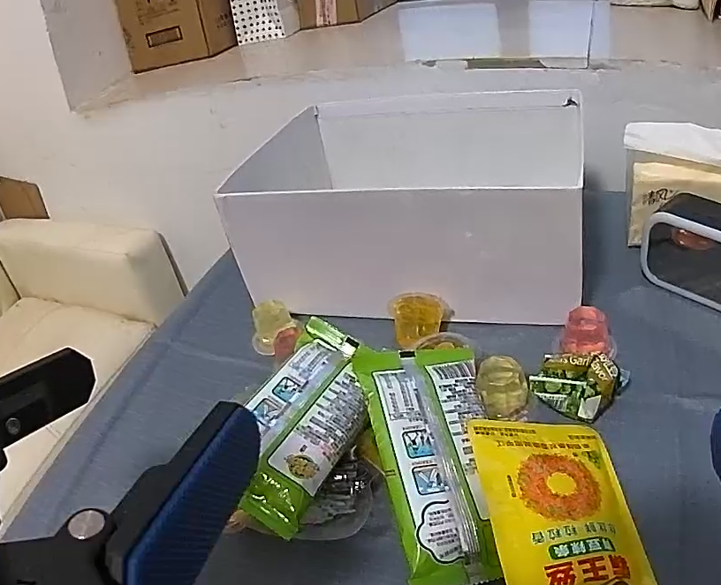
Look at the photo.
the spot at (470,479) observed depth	10.8 in
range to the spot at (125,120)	33.2 in
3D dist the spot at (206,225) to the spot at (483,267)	25.8 in
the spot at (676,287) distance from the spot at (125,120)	33.7 in
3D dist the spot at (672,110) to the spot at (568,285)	12.0 in
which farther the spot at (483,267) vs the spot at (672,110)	the spot at (672,110)
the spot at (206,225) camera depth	36.1 in
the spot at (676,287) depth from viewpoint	14.8 in
